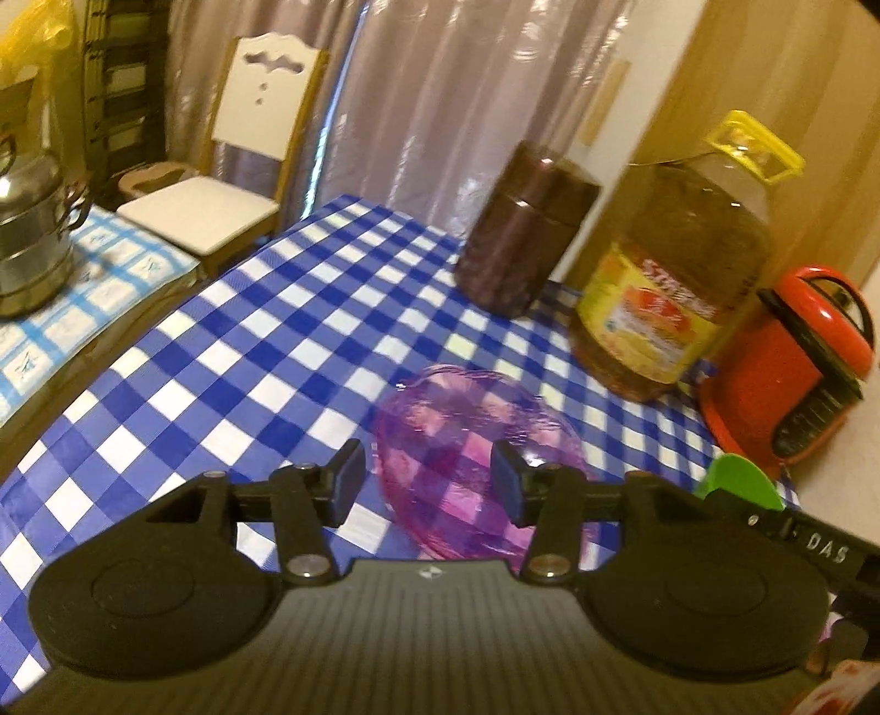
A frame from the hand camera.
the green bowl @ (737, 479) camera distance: 32 cm
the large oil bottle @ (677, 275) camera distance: 36 cm
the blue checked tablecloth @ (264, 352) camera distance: 33 cm
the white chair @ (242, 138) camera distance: 114 cm
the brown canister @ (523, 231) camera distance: 44 cm
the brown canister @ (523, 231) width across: 11 cm
